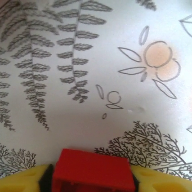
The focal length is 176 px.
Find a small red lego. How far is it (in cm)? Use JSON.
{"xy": [91, 180], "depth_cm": 7.0}
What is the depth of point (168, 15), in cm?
6.4
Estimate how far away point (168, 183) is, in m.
0.07
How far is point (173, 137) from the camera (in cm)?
8.2
